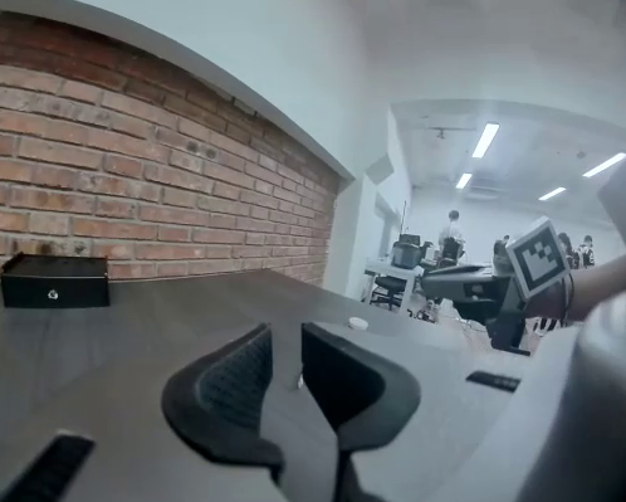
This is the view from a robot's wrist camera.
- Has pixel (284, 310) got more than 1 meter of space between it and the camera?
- no
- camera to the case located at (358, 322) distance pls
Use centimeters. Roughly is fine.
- The range from the camera to the case located at (358, 322) is 52 centimeters.
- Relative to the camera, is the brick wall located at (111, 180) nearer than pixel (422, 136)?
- yes
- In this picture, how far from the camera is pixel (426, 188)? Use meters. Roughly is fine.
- In camera coordinates, pixel (426, 188) has a depth of 4.29 meters.
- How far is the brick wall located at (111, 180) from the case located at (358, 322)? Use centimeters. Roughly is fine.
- From the brick wall located at (111, 180) to the case located at (358, 322) it is 78 centimeters.
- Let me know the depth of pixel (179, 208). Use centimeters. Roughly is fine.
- Seen from the camera, pixel (179, 208) lies at a depth of 50 centimeters.
